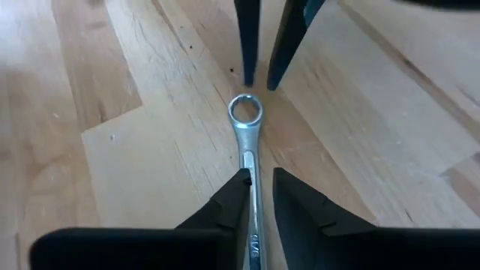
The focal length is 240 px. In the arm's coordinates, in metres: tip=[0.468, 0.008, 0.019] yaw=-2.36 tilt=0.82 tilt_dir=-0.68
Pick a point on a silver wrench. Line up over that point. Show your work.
Silver wrench: pixel (249, 153)
Where the gripper would land: (265, 191)
Gap right in the picture ≈ -0.009 m
Gap up in the picture ≈ 0.022 m
Picture right, in the arm's axes = (cos(yaw), sin(yaw)) = (cos(-2.36), sin(-2.36)) = (-0.710, -0.704)
Picture up, in the arm's axes = (-sin(yaw), cos(yaw)) = (0.704, -0.710)
Move = gap right × picture right + gap up × picture up = -0.009 × (-0.710, -0.704) + 0.022 × (0.704, -0.710) = (0.022, -0.009) m
Goal = tip + move = (0.468, 0.008) + (0.022, -0.009) = (0.490, -0.001) m
Distance to move = √(0.022² + (-0.009)²) = 0.024 m
Lined up already (within 0.02 m)? 0.024 ≥ 0.02, so no
